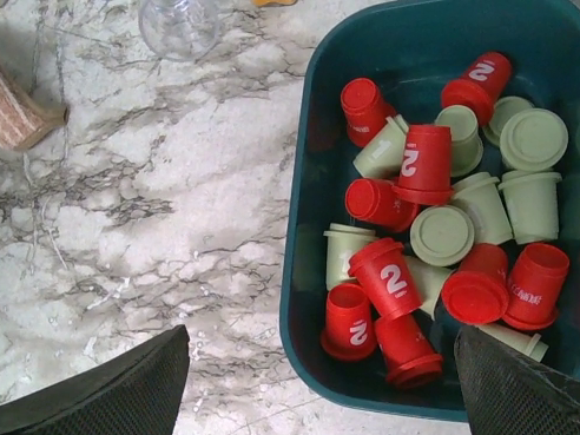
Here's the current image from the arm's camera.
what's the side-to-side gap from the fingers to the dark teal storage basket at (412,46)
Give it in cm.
Right: 6.1 cm.
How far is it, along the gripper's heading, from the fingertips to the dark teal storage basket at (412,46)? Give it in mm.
238 mm.
